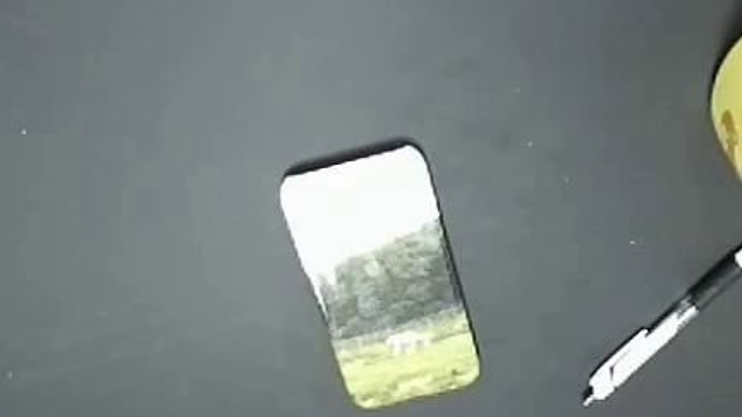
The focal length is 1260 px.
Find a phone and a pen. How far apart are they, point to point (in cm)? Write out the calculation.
Phone: at (364, 225), depth ≈ 64.8 cm
Pen: at (648, 342), depth ≈ 70.8 cm
Offset in the image plane ≈ 16.7 cm
Depth offset = 70.8 − 64.8 = 6.0 cm
Total distance = √(offset in the image plane² + depth offset²) = √(16.7² + 6.0²) = 17.7 cm
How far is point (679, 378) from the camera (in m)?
0.729
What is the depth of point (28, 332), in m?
0.680
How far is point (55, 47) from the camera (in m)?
0.595
